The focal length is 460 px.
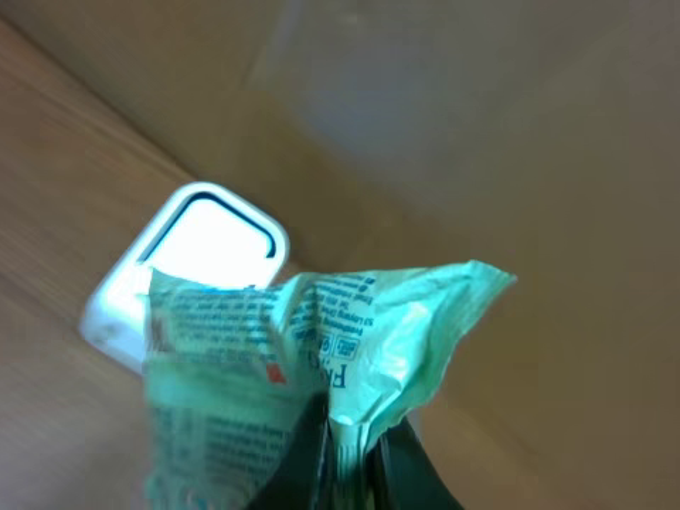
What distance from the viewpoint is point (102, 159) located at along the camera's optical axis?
406mm

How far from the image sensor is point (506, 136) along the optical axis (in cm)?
26.9

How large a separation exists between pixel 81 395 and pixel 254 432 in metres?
0.27

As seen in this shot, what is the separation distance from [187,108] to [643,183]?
1.110ft

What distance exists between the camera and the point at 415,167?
1.034 feet

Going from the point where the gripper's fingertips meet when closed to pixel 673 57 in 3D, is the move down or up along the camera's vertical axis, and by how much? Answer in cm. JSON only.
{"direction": "up", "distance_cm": 12.6}

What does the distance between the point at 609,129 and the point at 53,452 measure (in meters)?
0.39

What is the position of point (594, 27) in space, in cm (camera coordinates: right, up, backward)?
(12.1, 10.8, -21.3)

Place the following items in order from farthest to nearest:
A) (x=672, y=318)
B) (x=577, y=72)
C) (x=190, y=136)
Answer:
1. (x=190, y=136)
2. (x=672, y=318)
3. (x=577, y=72)

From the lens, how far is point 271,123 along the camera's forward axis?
354 mm

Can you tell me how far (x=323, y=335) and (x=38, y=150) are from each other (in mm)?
397

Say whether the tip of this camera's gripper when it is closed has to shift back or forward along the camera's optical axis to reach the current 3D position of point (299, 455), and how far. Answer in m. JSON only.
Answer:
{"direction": "back", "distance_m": 0.027}

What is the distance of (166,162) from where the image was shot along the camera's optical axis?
432 mm

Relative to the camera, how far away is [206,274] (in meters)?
0.32

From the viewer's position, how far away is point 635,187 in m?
0.25

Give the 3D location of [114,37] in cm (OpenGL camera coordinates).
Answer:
(-18.5, 17.8, -37.8)

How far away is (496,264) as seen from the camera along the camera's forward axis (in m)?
0.33

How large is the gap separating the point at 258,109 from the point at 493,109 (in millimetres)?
177

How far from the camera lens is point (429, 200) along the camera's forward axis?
0.33m

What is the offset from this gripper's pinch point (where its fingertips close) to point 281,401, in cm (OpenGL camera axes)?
(-1.5, 0.3, -0.5)

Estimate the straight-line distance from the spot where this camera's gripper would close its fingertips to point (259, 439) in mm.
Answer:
23

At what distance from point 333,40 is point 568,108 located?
0.474 feet

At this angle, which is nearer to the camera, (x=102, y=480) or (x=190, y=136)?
(x=102, y=480)

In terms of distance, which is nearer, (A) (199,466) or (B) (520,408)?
(A) (199,466)

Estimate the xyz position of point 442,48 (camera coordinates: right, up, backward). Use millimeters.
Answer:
(58, 116, -255)

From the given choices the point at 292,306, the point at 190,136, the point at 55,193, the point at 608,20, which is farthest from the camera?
the point at 190,136

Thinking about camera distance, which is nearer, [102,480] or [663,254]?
[663,254]
